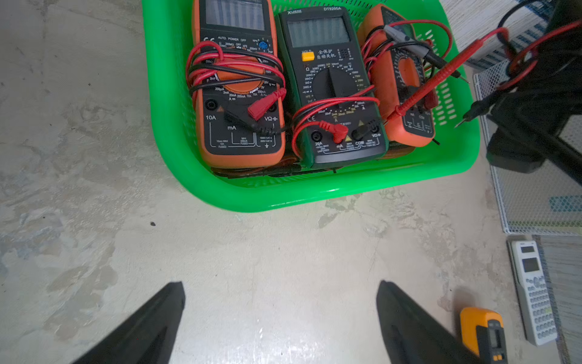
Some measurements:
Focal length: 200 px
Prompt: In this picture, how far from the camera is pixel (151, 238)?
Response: About 7.8 inches from the camera.

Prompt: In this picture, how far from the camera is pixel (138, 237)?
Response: About 7.7 inches from the camera.

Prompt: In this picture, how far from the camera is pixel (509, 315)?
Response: About 14.4 inches from the camera.

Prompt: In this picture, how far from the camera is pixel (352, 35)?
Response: About 8.2 inches from the camera.

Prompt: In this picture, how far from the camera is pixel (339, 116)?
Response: About 7.3 inches from the camera.

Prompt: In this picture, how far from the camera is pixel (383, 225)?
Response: About 11.8 inches from the camera.

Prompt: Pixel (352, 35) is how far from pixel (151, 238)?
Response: The distance is about 10.9 inches.

